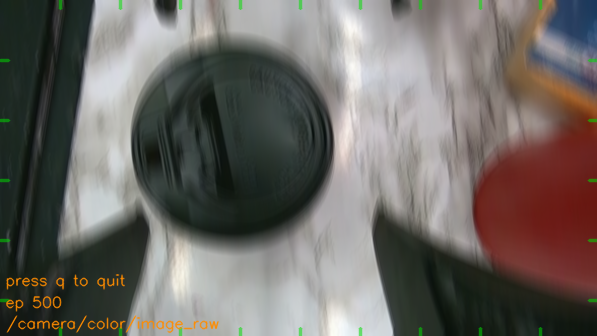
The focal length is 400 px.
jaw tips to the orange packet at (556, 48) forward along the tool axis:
5 inches.
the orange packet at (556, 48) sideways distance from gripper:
7 inches to the right.
